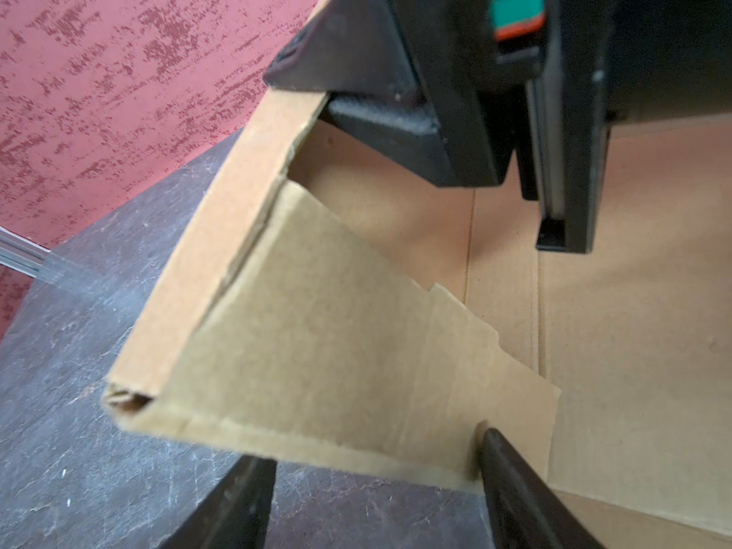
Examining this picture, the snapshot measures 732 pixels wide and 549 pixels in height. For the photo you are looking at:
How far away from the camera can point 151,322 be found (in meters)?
0.07

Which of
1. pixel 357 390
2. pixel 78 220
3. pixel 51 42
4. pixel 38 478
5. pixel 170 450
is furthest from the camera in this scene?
pixel 78 220

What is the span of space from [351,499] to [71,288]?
0.48 metres

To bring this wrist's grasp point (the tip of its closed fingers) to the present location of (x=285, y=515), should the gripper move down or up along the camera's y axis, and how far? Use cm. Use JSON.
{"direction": "down", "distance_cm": 7.2}

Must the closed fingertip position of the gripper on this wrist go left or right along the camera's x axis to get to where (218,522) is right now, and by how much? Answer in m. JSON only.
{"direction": "left", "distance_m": 0.033}

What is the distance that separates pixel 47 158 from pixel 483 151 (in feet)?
2.09

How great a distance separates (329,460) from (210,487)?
0.18 meters

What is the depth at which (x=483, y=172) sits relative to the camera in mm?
67

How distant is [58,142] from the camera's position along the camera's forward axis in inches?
17.60

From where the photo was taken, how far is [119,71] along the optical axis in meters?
0.40

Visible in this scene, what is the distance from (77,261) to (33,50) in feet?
0.81

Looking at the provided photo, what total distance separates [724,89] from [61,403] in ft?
1.51

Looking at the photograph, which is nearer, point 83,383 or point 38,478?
point 38,478

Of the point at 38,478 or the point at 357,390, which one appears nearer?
the point at 357,390

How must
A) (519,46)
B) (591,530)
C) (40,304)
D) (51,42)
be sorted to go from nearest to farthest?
(519,46) < (591,530) < (51,42) < (40,304)

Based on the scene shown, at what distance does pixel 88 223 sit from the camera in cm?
55.1

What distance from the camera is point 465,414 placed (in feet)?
0.30

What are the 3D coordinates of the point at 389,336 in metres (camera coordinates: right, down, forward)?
(0.006, 0.014, 0.076)

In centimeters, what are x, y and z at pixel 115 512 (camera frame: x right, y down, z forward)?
(-17.3, 15.4, 22.1)

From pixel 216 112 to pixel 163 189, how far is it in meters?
0.13

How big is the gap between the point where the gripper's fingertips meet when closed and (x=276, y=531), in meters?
0.12

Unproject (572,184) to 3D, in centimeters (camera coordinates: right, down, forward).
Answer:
(4.2, -1.7, 6.2)

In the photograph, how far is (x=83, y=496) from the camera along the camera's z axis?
241 millimetres

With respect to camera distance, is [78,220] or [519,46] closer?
[519,46]

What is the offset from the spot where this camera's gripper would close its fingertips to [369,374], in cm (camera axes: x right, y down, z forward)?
(-0.2, -2.8, -2.0)

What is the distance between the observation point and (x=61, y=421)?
0.30 metres

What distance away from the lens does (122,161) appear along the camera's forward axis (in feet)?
1.58
